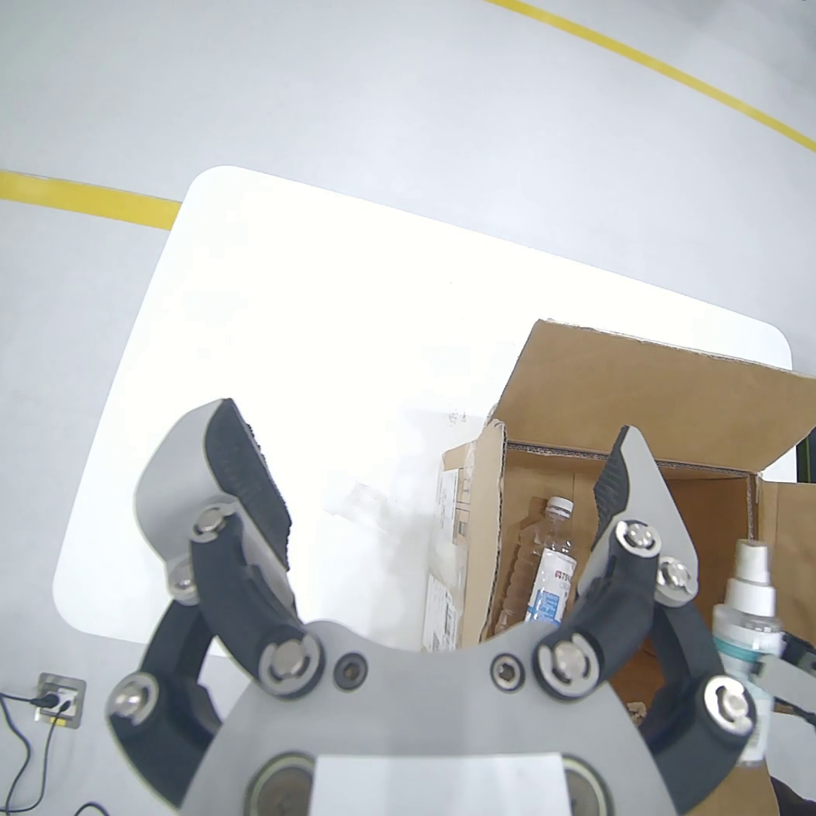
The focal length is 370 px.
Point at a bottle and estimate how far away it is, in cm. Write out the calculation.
Position in the image: (543, 568)
Edges: (515, 562), (571, 577)
Apparent span = sqrt((571 - 515)^2 + (577 - 562)^2) = 58 px
Physical span: about 6.3 cm
Distance from the camera = focal length * physical span / apparent span = 370 * 6.3 / 58 = 40.2 cm
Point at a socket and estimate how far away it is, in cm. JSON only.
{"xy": [69, 689], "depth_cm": 80.0}
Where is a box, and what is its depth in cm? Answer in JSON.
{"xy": [715, 420], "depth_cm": 30.8}
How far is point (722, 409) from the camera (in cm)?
29.8
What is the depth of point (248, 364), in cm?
44.6
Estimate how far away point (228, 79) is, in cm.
118.9
